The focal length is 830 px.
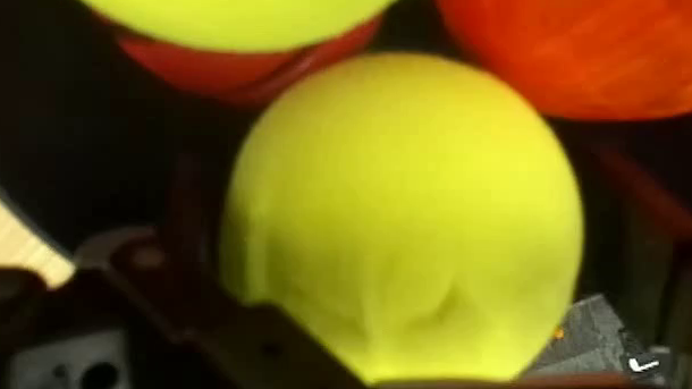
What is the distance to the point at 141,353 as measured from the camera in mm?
113

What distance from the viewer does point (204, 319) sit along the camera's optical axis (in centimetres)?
10.4

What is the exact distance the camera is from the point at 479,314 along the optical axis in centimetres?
13.2

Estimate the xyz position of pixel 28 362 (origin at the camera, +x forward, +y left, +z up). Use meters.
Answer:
(0.105, 0.041, -0.022)

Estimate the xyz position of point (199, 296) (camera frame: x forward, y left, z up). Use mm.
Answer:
(110, 20, -14)

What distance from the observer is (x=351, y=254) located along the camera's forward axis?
13.0 cm

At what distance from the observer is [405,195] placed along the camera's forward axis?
0.130 meters

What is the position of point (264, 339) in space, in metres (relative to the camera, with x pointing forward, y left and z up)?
(0.099, 0.010, -0.017)

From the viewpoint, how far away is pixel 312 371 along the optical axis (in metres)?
0.093

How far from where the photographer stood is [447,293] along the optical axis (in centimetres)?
13.0

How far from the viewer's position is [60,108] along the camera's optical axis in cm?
15.4

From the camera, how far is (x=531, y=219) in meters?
0.134
